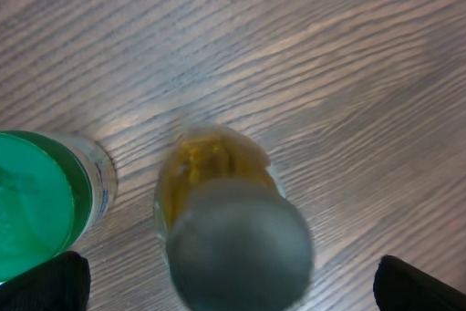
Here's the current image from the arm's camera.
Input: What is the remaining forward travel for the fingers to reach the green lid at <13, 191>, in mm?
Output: about 36 mm
